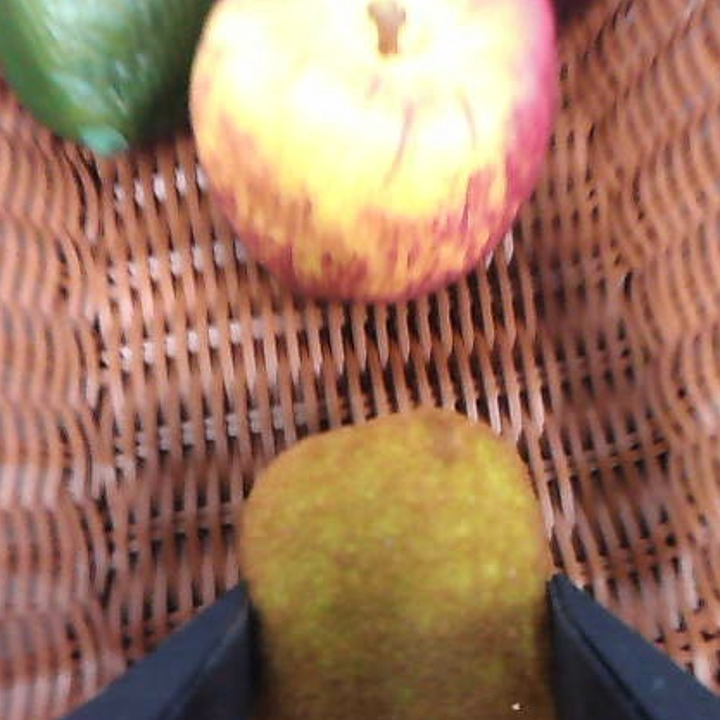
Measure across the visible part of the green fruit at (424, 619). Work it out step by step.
Real size ≈ 4.2 cm
Endpoints: (259, 625), (545, 615)
Size in the image = sqrt((545 - 259)^2 + (625 - 615)^2) = 286 px
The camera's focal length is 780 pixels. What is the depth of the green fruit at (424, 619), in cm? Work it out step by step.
Distance = focal length * real size / size in the image = 780 * 4.2 / 286 = 11.5 cm
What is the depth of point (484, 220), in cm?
14.5
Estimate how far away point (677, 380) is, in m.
0.178
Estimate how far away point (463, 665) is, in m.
0.110
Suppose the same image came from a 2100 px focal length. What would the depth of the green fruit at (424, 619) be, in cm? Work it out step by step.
Distance = focal length * real size / size in the image = 2100 * 4.2 / 286 = 30.8 cm
